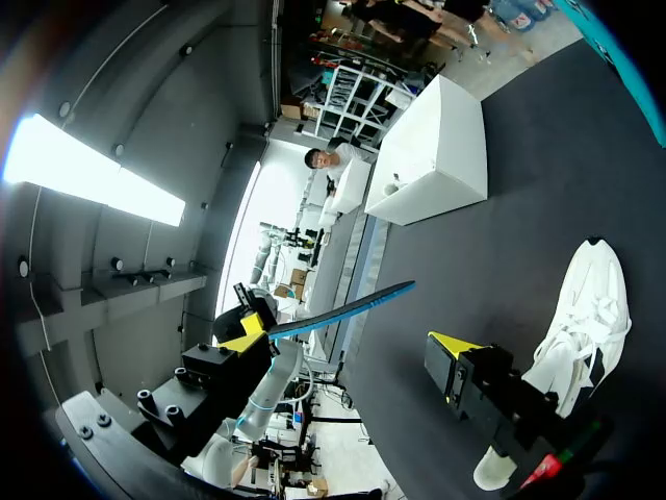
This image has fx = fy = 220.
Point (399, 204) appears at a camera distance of 54 cm.
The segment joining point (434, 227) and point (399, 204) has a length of 11 cm.
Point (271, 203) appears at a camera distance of 451 cm.
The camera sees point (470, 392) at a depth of 6 cm.
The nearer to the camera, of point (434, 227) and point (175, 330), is point (434, 227).
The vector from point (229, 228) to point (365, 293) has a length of 438 cm.
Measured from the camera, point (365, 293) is 90 cm away.
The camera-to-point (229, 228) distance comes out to 427 cm.
